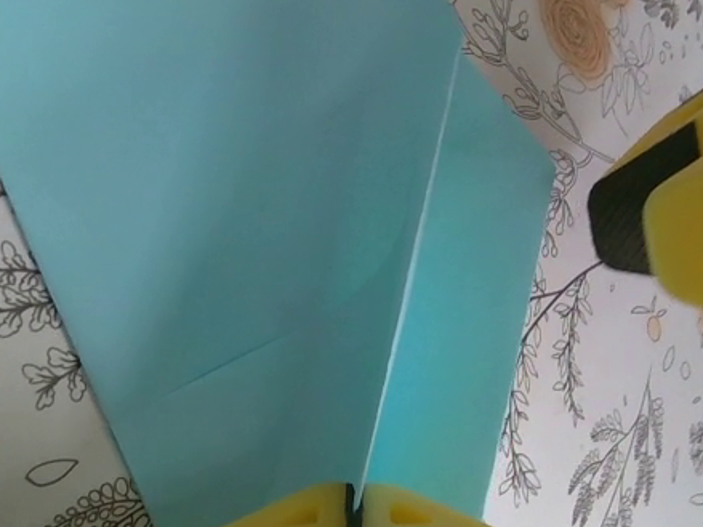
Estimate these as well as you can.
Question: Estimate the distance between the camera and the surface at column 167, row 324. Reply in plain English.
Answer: 0.106 m from the camera.

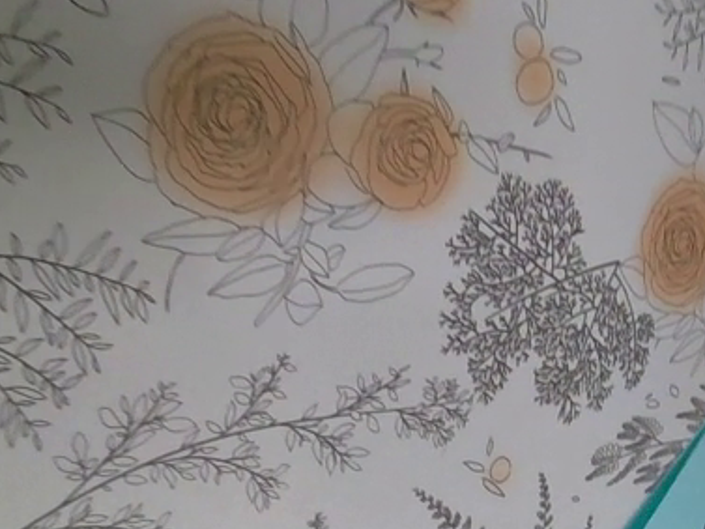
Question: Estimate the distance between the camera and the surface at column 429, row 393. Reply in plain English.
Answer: 0.181 m from the camera.

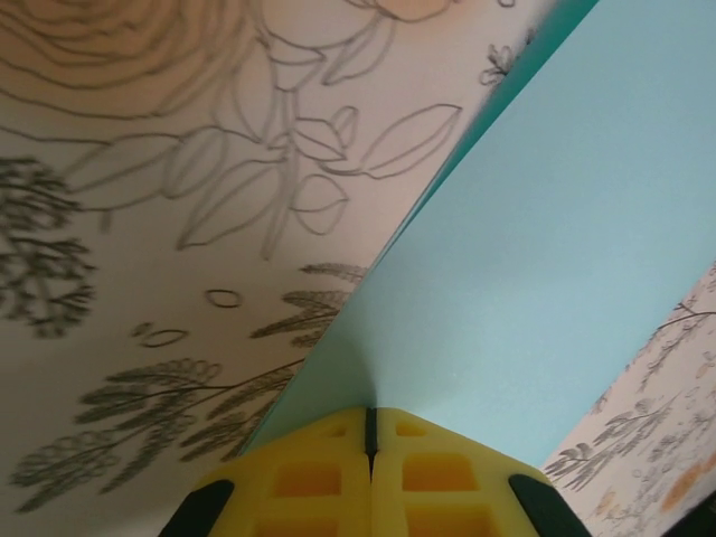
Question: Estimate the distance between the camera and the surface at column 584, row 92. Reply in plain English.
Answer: 0.087 m from the camera.

